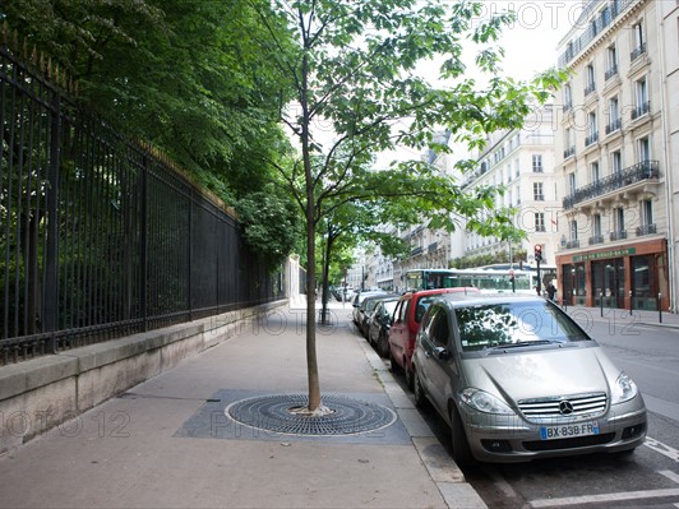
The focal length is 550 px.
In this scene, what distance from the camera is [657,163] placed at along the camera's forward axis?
30.9 m

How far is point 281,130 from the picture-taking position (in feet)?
30.9

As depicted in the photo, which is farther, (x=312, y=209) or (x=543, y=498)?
(x=312, y=209)

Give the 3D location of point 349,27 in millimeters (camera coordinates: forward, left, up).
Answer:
(6243, -109, 2585)

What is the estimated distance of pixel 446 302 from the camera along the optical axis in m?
6.72

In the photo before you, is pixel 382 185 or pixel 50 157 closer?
pixel 50 157

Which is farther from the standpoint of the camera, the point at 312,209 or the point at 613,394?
the point at 312,209

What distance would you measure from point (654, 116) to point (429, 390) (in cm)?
3119

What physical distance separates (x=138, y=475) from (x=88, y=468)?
42 cm

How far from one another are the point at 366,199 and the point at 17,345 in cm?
452

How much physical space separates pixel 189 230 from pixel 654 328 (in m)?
18.0

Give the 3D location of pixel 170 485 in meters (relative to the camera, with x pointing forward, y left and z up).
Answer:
(3.86, 1.19, -1.63)

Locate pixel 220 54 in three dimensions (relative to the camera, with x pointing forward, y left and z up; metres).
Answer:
(7.73, 1.68, 2.83)

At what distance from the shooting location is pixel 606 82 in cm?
3584

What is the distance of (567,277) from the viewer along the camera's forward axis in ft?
138

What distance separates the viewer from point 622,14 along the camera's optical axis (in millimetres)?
33526

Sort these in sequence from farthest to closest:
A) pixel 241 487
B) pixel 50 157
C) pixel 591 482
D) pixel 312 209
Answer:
pixel 312 209 > pixel 50 157 > pixel 591 482 > pixel 241 487

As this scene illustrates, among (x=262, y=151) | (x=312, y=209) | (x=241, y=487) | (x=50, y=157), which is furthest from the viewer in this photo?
(x=262, y=151)

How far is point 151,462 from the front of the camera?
14.1ft

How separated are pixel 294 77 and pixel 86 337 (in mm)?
3877

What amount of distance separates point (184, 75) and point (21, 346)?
4194 mm

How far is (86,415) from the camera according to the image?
5.57 m

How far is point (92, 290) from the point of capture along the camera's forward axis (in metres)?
6.44
